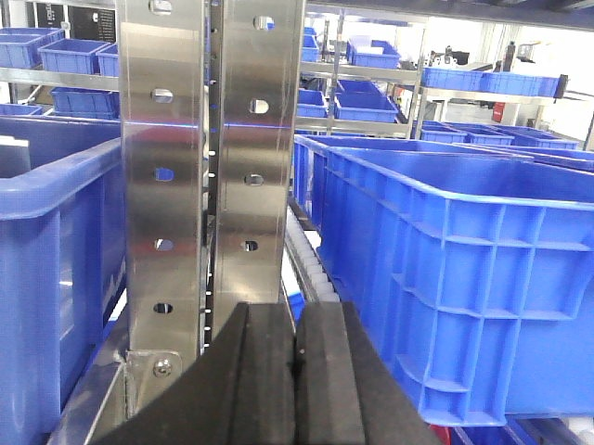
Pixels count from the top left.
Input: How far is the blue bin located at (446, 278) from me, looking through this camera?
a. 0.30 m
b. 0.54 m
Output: a.
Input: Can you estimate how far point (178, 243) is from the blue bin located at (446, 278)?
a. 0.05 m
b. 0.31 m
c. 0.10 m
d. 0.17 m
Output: d.
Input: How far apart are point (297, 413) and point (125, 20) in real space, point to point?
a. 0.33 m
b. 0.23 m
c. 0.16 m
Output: b.
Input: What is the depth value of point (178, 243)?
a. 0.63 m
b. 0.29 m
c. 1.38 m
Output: b.
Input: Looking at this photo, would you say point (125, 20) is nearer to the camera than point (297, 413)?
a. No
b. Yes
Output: a.
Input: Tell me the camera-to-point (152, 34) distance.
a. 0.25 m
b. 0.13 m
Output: a.
